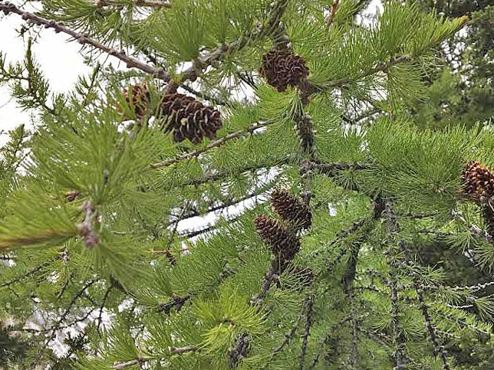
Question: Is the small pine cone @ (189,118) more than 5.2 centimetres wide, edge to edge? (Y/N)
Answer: N

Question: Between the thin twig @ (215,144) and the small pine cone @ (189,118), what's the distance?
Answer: About 52 millimetres

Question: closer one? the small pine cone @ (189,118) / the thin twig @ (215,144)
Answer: The small pine cone

